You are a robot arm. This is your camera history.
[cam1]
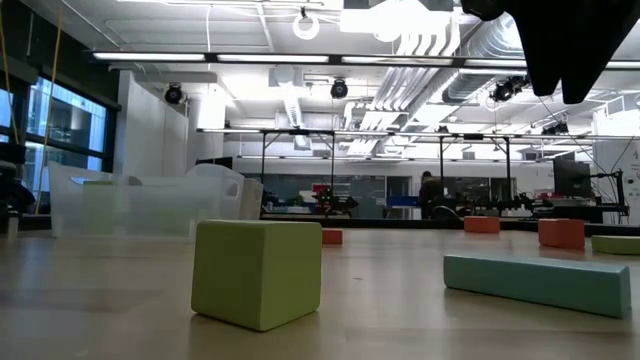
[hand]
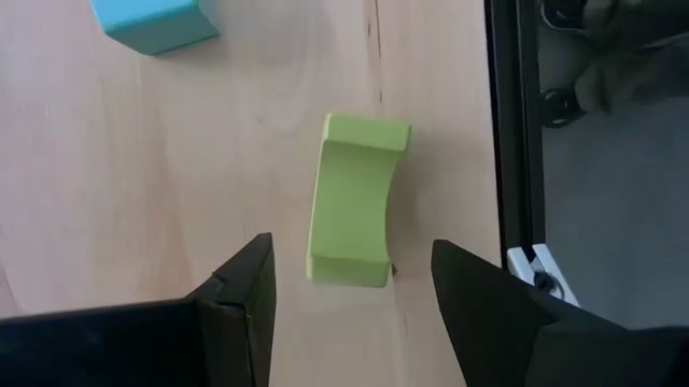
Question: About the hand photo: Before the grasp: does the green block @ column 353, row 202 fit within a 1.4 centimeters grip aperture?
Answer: nope

